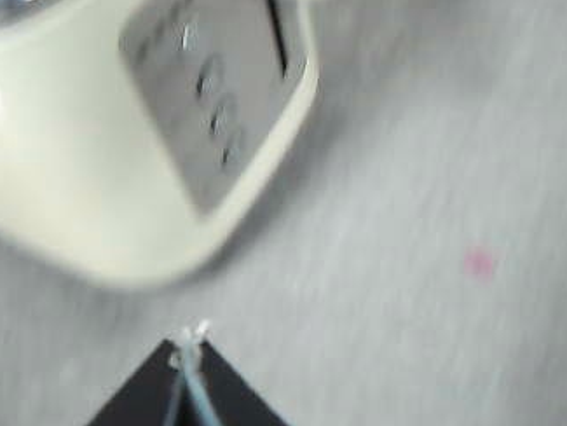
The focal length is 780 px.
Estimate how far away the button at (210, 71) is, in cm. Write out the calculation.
Actual size: about 1.5 cm
Endpoints: (207, 99), (213, 56)
Size in the image = sqrt((213 - 207)^2 + (99 - 56)^2) = 43 px
Distance = focal length * actual size / size in the image = 780 * 1.5 / 43 = 27.2 cm
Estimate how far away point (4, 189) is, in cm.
27.9
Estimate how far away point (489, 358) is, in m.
0.303
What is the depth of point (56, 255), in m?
0.329
